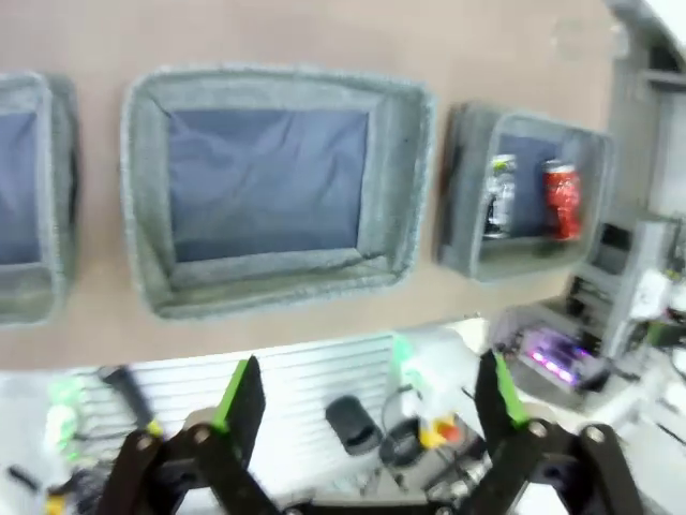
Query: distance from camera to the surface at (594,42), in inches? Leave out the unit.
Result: 20.5
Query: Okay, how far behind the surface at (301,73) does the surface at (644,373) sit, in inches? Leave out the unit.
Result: 52.1
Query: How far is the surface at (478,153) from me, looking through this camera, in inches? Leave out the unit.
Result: 16.5
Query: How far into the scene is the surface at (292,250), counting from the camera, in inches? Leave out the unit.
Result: 17.0
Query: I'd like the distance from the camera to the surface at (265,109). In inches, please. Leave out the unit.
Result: 14.3
